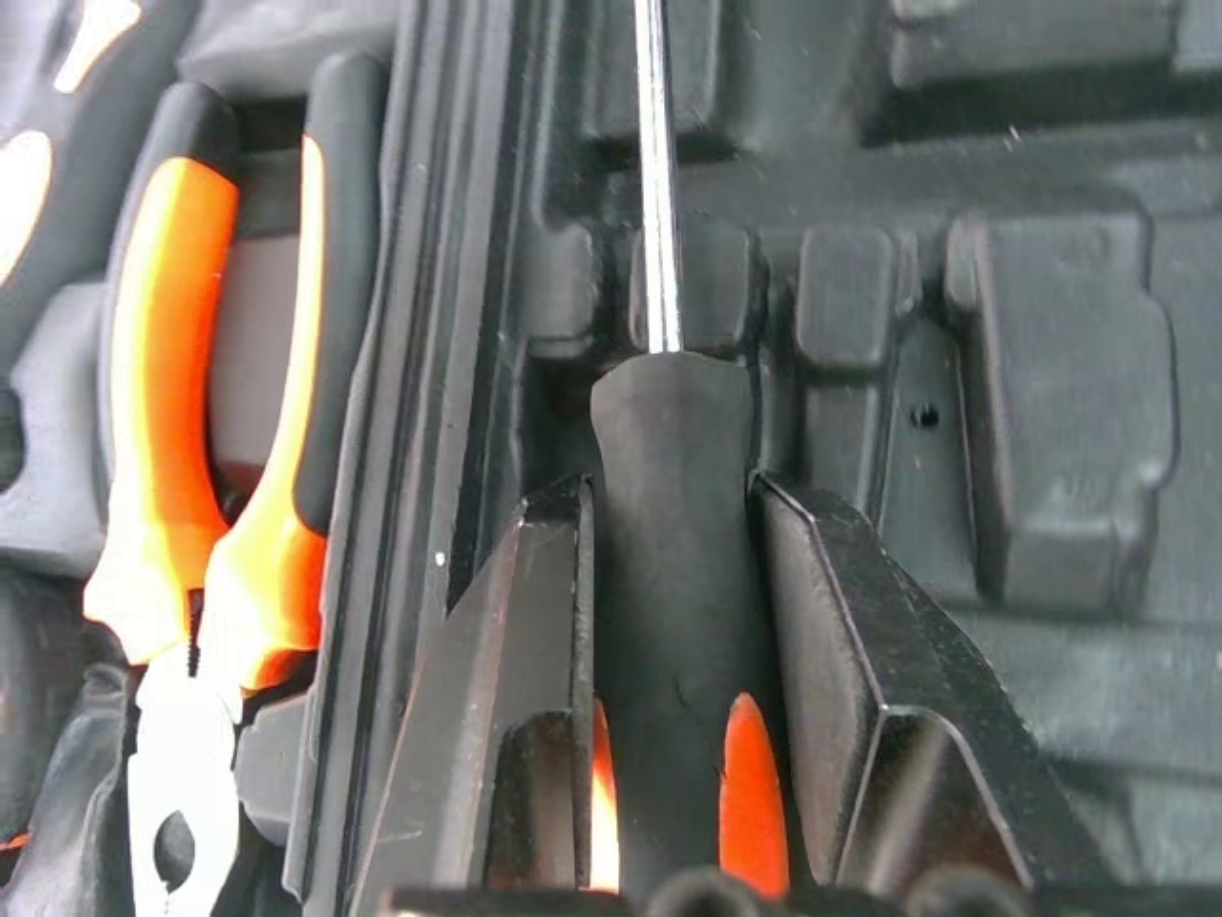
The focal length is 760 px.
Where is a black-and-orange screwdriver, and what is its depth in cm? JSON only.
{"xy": [684, 654], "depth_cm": 7.6}
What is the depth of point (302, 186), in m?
0.13
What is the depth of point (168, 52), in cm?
14.2
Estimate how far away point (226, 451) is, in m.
0.13
